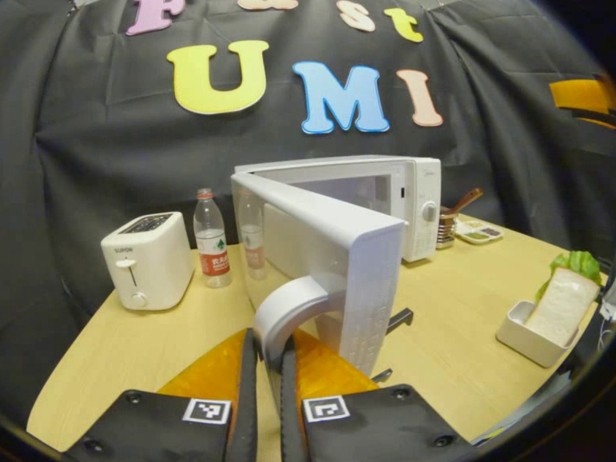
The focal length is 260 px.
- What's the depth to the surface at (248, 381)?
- 86 mm, roughly.
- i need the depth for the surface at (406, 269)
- It's roughly 573 mm from the lens.
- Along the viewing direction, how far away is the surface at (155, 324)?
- The depth is 380 mm.
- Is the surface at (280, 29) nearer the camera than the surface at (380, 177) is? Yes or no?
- no
